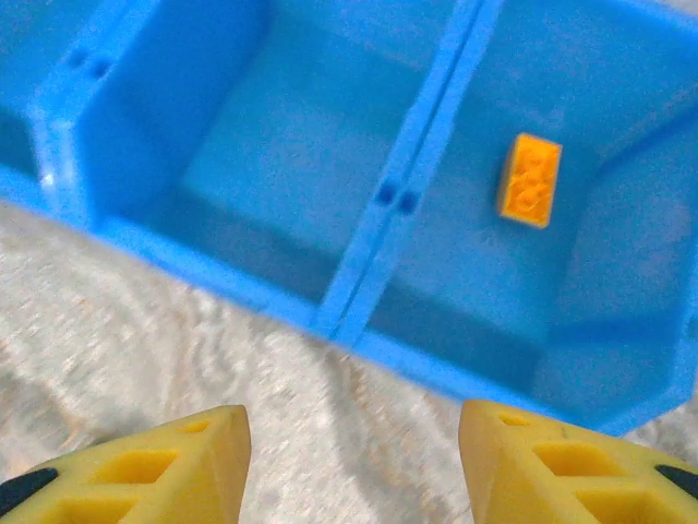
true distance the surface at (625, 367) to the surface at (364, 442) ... 155 millimetres
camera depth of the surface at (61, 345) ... 266 millimetres
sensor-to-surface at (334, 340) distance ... 231 millimetres
